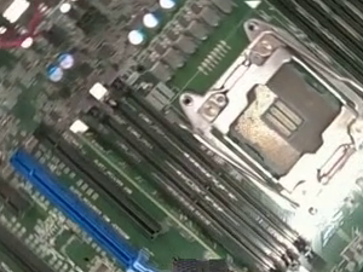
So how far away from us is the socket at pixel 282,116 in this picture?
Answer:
approximately 10.6 inches
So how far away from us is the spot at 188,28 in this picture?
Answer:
approximately 10.3 inches
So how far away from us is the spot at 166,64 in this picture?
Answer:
approximately 10.6 inches
